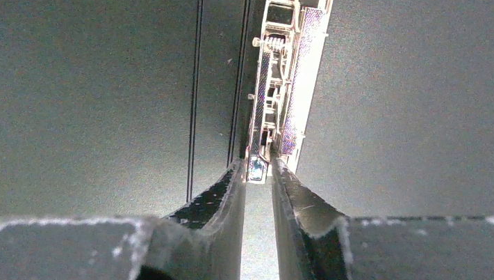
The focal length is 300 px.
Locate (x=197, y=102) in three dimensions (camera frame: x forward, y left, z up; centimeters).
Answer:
(14.4, 2.3, 1.8)

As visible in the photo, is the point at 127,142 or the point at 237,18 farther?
the point at 127,142

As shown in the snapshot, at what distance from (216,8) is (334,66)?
0.059 m

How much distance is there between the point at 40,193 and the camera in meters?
0.162

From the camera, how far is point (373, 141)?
15.6cm

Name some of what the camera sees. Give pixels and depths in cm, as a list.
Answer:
- metal clip (289, 66): 13.6 cm

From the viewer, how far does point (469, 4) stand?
0.128 m

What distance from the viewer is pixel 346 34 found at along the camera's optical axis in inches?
5.20

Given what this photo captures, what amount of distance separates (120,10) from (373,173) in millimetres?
149

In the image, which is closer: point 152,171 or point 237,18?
point 237,18

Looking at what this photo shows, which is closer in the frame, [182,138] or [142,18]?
[142,18]

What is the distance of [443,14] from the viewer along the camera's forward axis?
12.9 cm

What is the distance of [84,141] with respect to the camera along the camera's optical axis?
0.150 metres

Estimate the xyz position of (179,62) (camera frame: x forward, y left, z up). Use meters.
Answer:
(0.135, 0.031, 0.035)

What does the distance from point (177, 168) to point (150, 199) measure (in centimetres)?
2.5

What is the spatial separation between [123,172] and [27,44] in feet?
0.232

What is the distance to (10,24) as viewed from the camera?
0.126 metres

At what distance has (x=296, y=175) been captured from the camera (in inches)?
6.44
